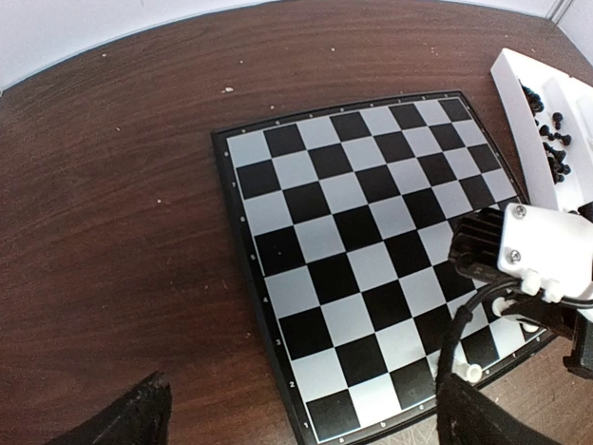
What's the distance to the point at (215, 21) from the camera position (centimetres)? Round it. 37 cm
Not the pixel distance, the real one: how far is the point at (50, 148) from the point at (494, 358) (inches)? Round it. 19 in
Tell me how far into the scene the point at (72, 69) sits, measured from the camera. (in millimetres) 342 mm
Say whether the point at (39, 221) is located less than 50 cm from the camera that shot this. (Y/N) Y
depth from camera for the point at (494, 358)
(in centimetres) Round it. 21 cm
